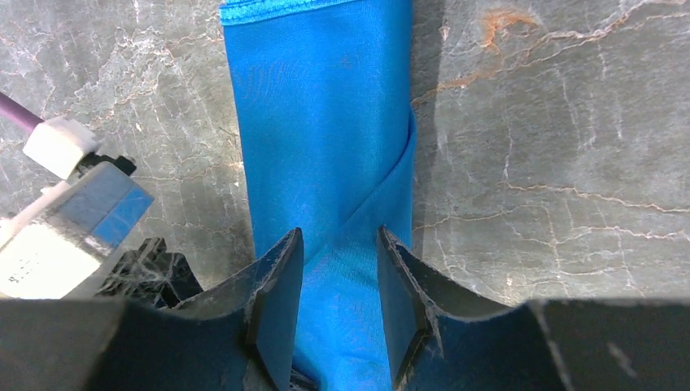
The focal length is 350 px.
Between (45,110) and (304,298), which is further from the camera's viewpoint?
(45,110)

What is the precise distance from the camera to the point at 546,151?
0.449 feet

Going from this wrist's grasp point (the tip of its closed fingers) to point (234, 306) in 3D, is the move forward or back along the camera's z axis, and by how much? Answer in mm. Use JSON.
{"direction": "back", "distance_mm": 79}

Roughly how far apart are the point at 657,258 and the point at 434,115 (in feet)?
0.33

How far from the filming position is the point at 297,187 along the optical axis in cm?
17.3

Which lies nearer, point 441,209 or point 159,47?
point 441,209

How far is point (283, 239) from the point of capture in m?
0.13

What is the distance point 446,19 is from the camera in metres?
0.14

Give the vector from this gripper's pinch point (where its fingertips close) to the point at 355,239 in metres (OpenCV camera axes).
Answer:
(0.007, 0.003, 0.016)

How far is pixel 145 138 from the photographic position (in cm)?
22.3

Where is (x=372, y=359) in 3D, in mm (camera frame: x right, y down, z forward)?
(15, 86, 185)

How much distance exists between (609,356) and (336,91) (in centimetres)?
13.4

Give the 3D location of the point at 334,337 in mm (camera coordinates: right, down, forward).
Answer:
(-5, 76, 189)

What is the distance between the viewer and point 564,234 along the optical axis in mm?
143

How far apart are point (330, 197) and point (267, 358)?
0.10 meters

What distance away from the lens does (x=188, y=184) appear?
22.0 cm

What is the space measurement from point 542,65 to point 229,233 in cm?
18.4

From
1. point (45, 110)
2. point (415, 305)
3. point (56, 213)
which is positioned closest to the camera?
point (415, 305)

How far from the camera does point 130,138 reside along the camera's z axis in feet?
0.75

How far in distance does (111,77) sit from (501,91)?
0.23 metres

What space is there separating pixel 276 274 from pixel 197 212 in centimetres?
15.1

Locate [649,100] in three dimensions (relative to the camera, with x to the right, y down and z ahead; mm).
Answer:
(105, -33, 120)

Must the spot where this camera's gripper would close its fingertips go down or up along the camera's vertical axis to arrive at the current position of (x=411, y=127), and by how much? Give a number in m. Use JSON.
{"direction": "up", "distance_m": 0.046}

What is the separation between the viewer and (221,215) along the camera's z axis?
0.708 feet

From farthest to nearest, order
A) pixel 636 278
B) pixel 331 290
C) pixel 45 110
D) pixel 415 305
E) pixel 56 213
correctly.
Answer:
1. pixel 45 110
2. pixel 331 290
3. pixel 636 278
4. pixel 56 213
5. pixel 415 305

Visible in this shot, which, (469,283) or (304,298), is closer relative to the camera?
(469,283)

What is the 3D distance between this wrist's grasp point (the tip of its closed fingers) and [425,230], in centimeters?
4.4
